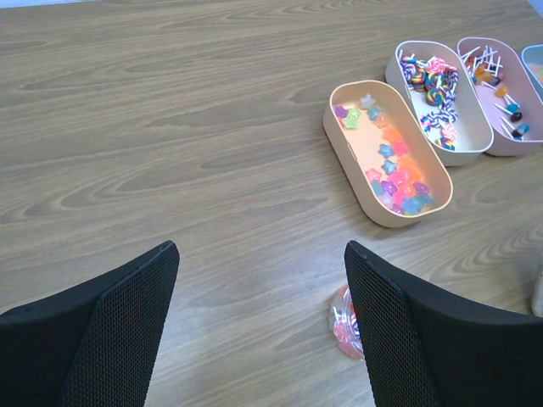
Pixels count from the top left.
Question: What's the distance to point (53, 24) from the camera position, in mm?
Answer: It's roughly 446 mm from the lens.

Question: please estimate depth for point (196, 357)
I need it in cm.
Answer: 30.9 cm, roughly.

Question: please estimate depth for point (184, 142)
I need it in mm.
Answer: The camera is 400 mm from point (184, 142).

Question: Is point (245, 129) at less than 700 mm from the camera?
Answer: Yes.

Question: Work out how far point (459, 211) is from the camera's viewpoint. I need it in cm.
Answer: Its depth is about 41.7 cm.

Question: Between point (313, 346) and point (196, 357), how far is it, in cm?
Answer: That's roughly 11.3 cm.

